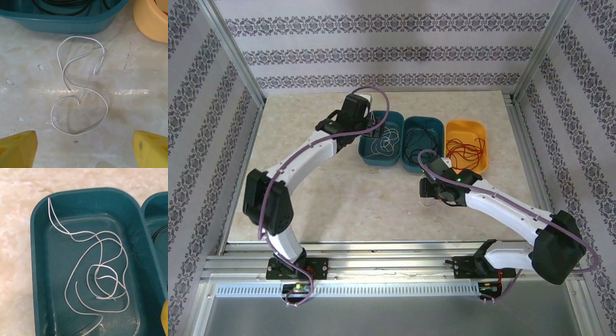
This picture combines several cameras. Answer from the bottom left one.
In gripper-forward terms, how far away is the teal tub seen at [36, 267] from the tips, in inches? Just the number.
5.1
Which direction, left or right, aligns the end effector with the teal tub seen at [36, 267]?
left
